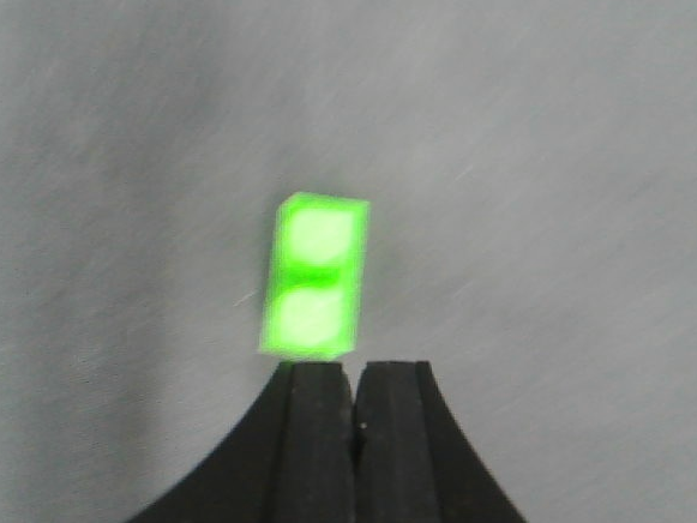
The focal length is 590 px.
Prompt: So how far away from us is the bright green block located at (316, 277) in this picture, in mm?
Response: 254

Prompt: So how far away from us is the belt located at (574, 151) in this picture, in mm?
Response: 268

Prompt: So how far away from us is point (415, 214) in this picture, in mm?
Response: 267

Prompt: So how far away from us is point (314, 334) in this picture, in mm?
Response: 254

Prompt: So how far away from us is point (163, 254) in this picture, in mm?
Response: 266

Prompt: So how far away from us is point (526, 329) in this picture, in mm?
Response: 268

